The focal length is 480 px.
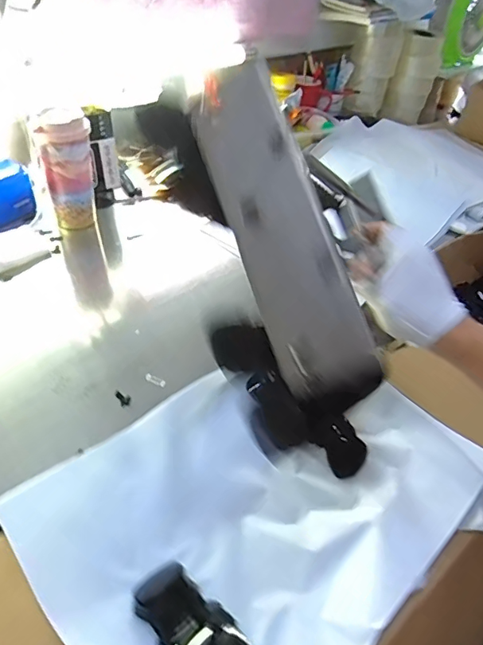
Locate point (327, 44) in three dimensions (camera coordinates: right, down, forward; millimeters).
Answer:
(232, -748, 1242)

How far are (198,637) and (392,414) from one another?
1.066 feet

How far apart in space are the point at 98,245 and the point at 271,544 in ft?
2.01

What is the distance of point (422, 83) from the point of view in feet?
4.09

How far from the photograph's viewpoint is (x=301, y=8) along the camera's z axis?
43.43 inches

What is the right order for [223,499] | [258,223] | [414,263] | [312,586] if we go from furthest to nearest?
[223,499] > [312,586] > [414,263] > [258,223]

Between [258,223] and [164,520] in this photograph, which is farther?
[164,520]

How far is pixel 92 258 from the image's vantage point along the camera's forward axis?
886mm

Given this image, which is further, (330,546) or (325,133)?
(325,133)

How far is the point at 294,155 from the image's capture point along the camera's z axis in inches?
11.58

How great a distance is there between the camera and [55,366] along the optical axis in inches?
23.93

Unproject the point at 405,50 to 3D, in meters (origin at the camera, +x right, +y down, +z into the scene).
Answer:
(0.420, -0.696, 1.175)

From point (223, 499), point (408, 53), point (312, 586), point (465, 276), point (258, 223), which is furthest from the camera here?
point (408, 53)

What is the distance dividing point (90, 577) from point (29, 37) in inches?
31.12

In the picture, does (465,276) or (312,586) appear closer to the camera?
(312,586)

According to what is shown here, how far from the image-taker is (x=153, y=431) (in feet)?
1.75

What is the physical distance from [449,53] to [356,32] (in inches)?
11.38

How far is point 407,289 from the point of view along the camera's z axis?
1.295 feet

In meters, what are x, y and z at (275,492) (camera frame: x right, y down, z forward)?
(0.038, 0.184, 0.527)

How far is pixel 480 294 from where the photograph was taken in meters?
0.93

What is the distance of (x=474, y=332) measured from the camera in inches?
15.80

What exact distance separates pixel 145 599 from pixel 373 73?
1.29 meters

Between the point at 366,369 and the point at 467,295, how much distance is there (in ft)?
2.52
